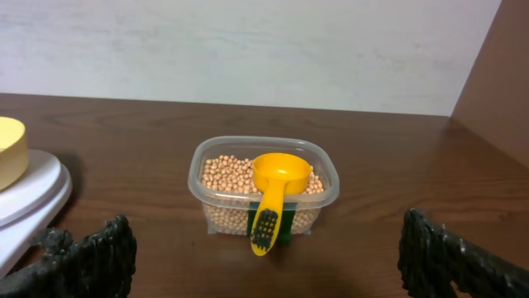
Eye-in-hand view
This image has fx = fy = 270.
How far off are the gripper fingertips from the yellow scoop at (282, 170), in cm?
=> 21.6 cm
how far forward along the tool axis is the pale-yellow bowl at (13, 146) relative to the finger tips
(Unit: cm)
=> 17.1 cm
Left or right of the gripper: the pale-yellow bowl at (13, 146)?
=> left
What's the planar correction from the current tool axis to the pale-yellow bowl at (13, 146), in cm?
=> 25.2 cm to the left / 3.9 cm down
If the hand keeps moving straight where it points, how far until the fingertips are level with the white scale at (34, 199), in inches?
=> 6.1 in
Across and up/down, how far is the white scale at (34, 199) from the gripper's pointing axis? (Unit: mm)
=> 237 mm to the left / 92 mm down
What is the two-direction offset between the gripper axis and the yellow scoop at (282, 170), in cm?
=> 2.2 cm to the right / 8.1 cm down
